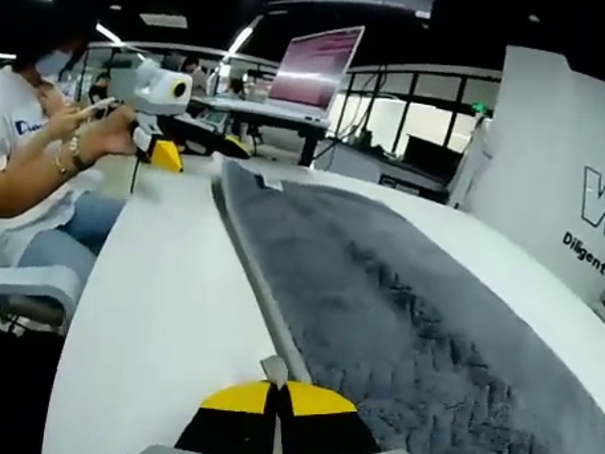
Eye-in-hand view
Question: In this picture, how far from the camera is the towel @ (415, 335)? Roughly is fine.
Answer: About 19 cm

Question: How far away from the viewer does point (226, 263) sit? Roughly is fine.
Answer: About 22 cm

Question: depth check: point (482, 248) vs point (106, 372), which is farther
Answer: Point (482, 248)

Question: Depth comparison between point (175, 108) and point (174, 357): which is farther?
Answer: Point (175, 108)

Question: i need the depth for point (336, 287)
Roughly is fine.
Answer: About 22 cm

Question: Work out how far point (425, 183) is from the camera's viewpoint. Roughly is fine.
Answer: About 250 cm

